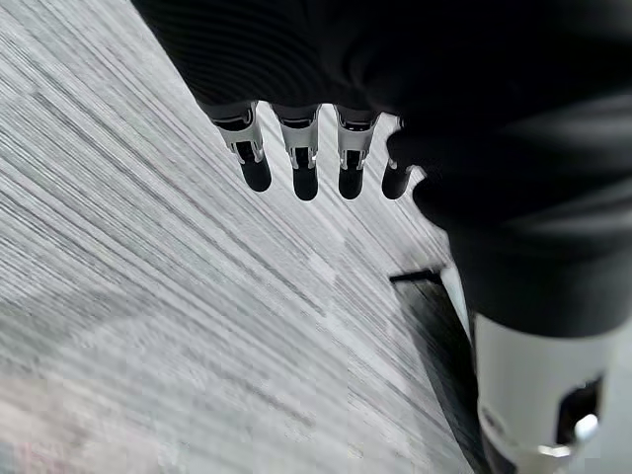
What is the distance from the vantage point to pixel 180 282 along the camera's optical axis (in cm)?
35.5

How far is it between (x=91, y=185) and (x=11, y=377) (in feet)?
0.608

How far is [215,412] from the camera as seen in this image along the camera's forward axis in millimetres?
339

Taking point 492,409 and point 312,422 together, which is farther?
point 312,422

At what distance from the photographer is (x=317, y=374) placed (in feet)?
1.584

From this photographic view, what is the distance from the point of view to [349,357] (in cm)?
56.1

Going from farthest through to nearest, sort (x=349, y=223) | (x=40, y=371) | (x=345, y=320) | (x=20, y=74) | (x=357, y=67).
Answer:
(x=349, y=223) → (x=345, y=320) → (x=20, y=74) → (x=40, y=371) → (x=357, y=67)

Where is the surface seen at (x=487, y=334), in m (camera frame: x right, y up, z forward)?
(0.037, -0.018, 0.071)

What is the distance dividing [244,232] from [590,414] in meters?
0.436

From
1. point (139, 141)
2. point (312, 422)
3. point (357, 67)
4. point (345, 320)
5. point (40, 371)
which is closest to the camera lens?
point (357, 67)

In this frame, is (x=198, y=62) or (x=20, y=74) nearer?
(x=198, y=62)

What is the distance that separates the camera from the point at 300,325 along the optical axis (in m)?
0.488

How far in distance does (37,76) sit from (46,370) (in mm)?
287

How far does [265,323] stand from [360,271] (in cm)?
32.2

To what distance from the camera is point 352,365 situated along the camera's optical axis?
562 millimetres

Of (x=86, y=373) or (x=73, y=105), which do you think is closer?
(x=86, y=373)

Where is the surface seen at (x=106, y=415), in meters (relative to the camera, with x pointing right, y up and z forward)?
(-0.184, -0.136, 0.264)

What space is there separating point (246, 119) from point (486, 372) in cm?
11.6

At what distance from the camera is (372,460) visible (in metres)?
0.520

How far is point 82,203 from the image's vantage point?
30.3cm

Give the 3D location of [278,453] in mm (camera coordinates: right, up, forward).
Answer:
(-54, -246, 384)

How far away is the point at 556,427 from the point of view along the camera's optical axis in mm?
70

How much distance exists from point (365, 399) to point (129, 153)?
52.5cm
